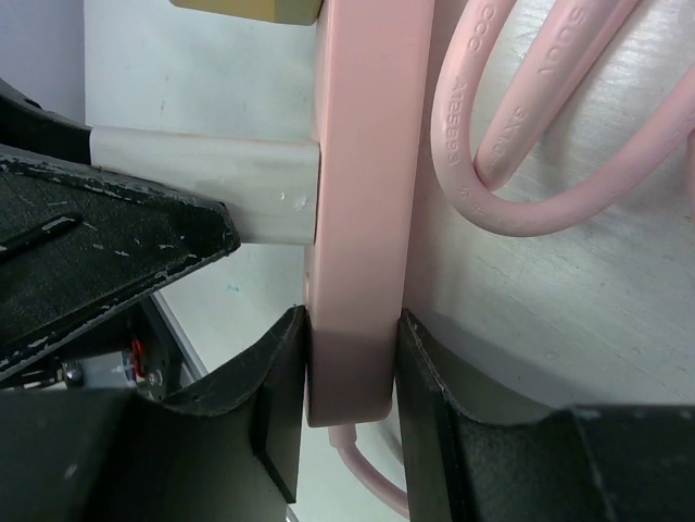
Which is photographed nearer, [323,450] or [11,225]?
[11,225]

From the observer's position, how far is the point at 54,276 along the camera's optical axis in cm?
10.0

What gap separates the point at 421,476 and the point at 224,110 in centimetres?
22.4

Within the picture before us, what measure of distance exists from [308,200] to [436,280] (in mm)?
53

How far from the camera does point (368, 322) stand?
12.6cm

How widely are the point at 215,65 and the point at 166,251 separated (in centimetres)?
18.5

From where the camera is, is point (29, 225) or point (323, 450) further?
point (323, 450)

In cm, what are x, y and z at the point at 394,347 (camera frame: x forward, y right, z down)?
(13.1, 1.2, 2.4)

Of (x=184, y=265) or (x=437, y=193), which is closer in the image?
(x=184, y=265)

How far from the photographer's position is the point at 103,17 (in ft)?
1.378

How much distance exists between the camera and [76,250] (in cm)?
10.0

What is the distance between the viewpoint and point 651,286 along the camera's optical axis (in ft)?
0.319

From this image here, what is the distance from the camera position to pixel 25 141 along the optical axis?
14.1 centimetres

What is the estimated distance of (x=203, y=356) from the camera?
311 millimetres

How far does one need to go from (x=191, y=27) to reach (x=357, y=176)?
0.737ft

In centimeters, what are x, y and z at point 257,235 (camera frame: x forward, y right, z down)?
(11.8, -2.7, -0.9)

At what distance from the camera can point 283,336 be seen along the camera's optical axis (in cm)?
11.3

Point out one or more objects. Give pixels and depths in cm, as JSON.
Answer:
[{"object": "plug", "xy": [217, 185], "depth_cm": 11.2}, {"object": "strip", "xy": [364, 164], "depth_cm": 11.3}]
